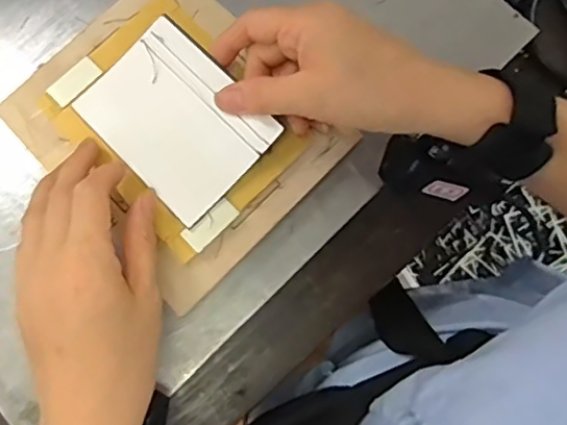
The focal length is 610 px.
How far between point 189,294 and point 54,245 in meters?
0.100

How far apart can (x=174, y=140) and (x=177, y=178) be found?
2.4 centimetres

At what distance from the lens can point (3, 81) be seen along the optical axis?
0.386 m

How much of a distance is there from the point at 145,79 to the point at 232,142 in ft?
0.226

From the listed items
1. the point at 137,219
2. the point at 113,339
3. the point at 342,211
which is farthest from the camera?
the point at 342,211

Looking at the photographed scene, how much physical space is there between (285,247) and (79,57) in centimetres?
18.2

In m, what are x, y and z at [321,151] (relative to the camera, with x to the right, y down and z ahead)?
(0.023, -0.039, 0.391)

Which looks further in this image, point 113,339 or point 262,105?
point 262,105

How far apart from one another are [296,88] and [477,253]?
0.957m

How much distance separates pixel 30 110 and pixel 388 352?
0.929 ft

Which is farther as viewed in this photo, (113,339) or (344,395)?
(344,395)

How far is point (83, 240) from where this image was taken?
0.292 meters

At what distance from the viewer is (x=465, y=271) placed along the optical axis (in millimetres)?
1214

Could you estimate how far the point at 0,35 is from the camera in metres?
0.390

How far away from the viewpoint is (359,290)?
1.459 feet

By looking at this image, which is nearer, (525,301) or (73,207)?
(73,207)

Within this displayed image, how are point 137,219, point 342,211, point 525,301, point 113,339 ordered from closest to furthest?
point 113,339 < point 137,219 < point 342,211 < point 525,301

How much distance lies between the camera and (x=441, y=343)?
42.6cm

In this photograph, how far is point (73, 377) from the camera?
28.9 cm

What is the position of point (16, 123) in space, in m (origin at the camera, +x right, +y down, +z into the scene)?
(-0.172, -0.056, 0.369)

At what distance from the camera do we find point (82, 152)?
34.2 centimetres

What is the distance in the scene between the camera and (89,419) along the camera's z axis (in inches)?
11.29

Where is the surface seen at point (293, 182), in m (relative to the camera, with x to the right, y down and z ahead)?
(0.005, -0.020, 0.386)
